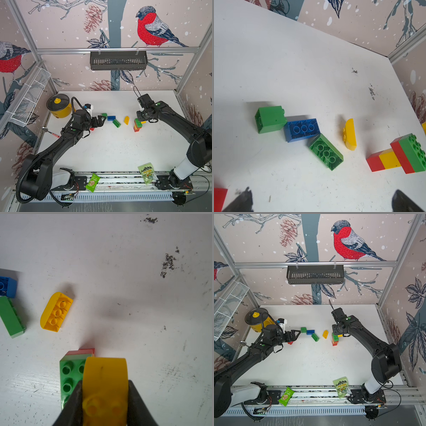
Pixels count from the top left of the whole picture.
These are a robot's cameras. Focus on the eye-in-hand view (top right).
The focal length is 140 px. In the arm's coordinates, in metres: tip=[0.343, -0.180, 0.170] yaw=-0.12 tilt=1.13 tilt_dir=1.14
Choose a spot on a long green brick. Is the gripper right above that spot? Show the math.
Long green brick: at (325, 151)
Going straight down, the gripper lands at: (261, 205)
Offset right in the image ≈ 0.097 m
Offset up in the image ≈ 0.086 m
Image right, in the arm's axes = (cos(yaw), sin(yaw)) = (cos(-0.12), sin(-0.12)) = (0.993, -0.120)
Image up, in the arm's axes = (-sin(yaw), cos(yaw)) = (0.120, 0.993)
Move = offset right × image right + offset up × image up = 0.097 × (0.993, -0.120) + 0.086 × (0.120, 0.993) = (0.107, 0.074) m
Target = tip + move = (0.343, -0.180) + (0.107, 0.074) = (0.450, -0.106) m
Length of the move = √(0.107² + 0.074²) = 0.130 m
Lined up (within 0.02 m)? 0.130 ≥ 0.02, so no
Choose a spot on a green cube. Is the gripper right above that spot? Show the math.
Green cube: at (270, 120)
Going straight down, the gripper lands at: (261, 205)
Offset right in the image ≈ -0.019 m (measured in the arm's xy plane; from this camera angle, the point appears right of the landing spot)
Offset up in the image ≈ 0.109 m
Image right, in the arm's axes = (cos(yaw), sin(yaw)) = (cos(-0.12), sin(-0.12)) = (0.993, -0.120)
Image up, in the arm's axes = (-sin(yaw), cos(yaw)) = (0.120, 0.993)
Move = offset right × image right + offset up × image up = -0.019 × (0.993, -0.120) + 0.109 × (0.120, 0.993) = (-0.006, 0.111) m
Target = tip + move = (0.343, -0.180) + (-0.006, 0.111) = (0.337, -0.069) m
Length of the move = √((-0.006)² + 0.111²) = 0.111 m
Lined up (within 0.02 m)? 0.111 ≥ 0.02, so no
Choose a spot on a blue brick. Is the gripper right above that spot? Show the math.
Blue brick: at (302, 129)
Going straight down, the gripper lands at: (261, 205)
Offset right in the image ≈ 0.047 m
Offset up in the image ≈ 0.119 m
Image right, in the arm's axes = (cos(yaw), sin(yaw)) = (cos(-0.12), sin(-0.12)) = (0.993, -0.120)
Image up, in the arm's axes = (-sin(yaw), cos(yaw)) = (0.120, 0.993)
Move = offset right × image right + offset up × image up = 0.047 × (0.993, -0.120) + 0.119 × (0.120, 0.993) = (0.061, 0.113) m
Target = tip + move = (0.343, -0.180) + (0.061, 0.113) = (0.404, -0.067) m
Length of the move = √(0.061² + 0.113²) = 0.128 m
Lined up (within 0.02 m)? 0.128 ≥ 0.02, so no
